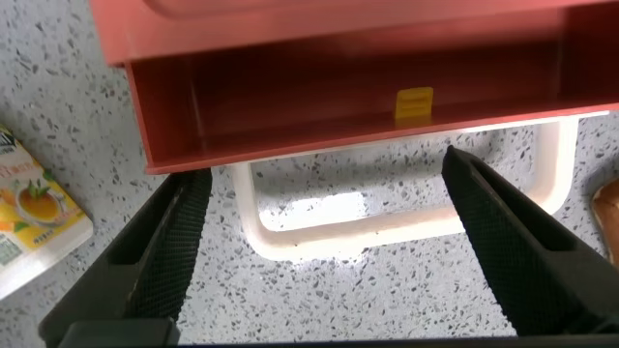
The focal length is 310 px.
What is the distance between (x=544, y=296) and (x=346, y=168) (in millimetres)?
114

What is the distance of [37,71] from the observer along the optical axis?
0.491ft

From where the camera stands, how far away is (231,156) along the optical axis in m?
0.10

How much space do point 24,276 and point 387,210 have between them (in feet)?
0.58

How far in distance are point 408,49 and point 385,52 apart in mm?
10

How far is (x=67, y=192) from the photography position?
164 mm

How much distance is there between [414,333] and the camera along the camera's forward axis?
0.21 metres

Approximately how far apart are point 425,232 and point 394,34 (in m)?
0.09

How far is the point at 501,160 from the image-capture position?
18.2 centimetres

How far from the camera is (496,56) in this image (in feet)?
0.44

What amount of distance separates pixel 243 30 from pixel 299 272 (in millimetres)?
145

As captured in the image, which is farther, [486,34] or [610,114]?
[610,114]

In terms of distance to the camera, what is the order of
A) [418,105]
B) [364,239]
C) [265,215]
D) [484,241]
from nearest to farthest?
1. [484,241]
2. [418,105]
3. [364,239]
4. [265,215]

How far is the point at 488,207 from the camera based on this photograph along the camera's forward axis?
8.9cm

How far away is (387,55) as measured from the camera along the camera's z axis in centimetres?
13.5

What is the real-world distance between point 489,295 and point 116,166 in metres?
0.24

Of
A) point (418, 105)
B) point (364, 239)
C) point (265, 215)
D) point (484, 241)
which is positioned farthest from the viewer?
point (265, 215)

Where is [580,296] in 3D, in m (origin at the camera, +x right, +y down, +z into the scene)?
(0.056, 0.025, 0.063)

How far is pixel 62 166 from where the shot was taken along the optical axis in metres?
0.16

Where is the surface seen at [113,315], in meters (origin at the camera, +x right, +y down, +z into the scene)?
(-0.037, 0.028, 0.061)

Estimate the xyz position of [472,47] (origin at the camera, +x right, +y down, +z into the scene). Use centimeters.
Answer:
(7.3, -5.4, 13.5)

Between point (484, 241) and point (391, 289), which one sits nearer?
point (484, 241)

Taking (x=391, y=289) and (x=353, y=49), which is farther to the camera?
(x=391, y=289)
